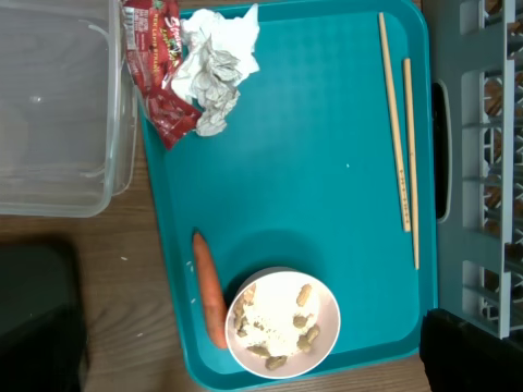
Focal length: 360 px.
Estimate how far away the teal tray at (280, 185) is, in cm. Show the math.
Actual size ≈ 30.3 cm
Edge pixels: (155, 199), (432, 188)
Apparent size = sqrt((432 - 155)^2 + (199 - 188)^2) = 277 px
Distance from the camera = focal length * actual size / apparent size = 360 * 30.3 / 277 = 39.4 cm
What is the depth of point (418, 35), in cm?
36.6
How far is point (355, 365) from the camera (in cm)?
42.0
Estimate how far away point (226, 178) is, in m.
0.377
